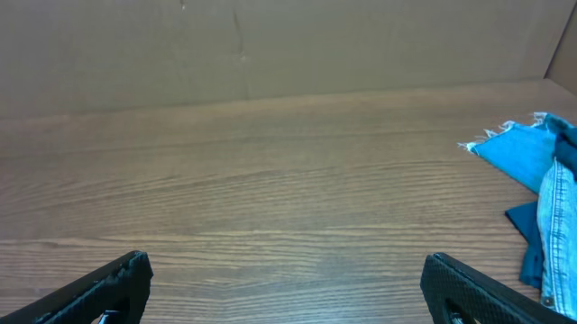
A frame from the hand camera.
After a 0.39 m push forward along its pointing axis, is the end effector still shy of the navy fabric near [521, 215]?
(A) Yes
(B) No
(B) No
Compared with the jaws, is the navy fabric near [521, 215] on the left or the right?
(A) left
(B) right
(B) right
